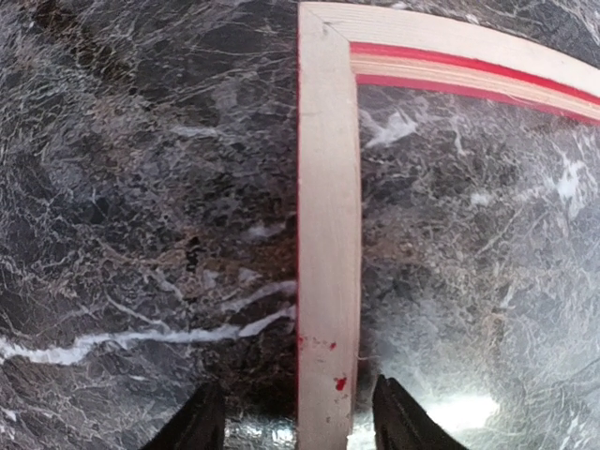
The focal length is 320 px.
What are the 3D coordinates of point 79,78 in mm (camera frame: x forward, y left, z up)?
(102, 87, 61)

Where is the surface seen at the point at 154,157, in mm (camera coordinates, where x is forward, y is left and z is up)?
(102, 47, 24)

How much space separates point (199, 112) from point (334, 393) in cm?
10.0

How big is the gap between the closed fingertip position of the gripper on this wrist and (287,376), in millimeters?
11

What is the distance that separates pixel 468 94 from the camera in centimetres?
10.4

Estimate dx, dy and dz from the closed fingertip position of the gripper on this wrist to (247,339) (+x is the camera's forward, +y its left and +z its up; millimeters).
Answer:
(10, 17, 16)

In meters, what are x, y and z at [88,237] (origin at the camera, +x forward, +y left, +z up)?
(0.102, 0.074, -0.004)

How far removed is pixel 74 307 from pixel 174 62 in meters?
0.100

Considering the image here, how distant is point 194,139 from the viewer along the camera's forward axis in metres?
0.103

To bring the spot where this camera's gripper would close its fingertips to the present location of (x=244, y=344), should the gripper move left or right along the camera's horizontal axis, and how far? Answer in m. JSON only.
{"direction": "left", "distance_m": 0.018}

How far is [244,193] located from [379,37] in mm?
67

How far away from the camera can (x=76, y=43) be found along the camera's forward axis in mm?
103

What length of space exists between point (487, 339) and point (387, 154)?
3.18 inches

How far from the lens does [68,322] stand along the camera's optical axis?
0.332 feet

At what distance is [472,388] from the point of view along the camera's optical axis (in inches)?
4.05

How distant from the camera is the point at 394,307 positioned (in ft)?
0.338

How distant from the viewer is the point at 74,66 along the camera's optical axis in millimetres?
102

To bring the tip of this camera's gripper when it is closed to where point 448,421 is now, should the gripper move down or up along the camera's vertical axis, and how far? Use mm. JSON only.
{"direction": "down", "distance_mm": 24}

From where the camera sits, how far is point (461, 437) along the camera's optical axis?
0.336ft

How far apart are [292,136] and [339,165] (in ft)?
0.080

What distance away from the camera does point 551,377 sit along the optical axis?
0.340 feet

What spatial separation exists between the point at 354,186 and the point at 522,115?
3.46 inches
